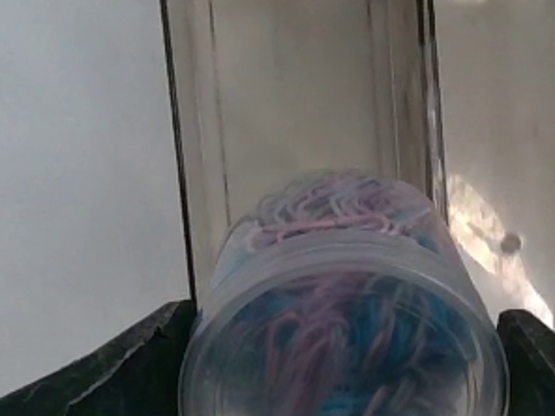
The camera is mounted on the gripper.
Of the two, the spot at pixel 233,27 and the spot at pixel 355,336, which one is farther back? The spot at pixel 233,27.
Could you estimate how far the spot at pixel 501,355 is from the camera? 12.8 centimetres.
I need to know which of the spot at pixel 550,312 and the spot at pixel 233,373 is farther from the camera. The spot at pixel 550,312.
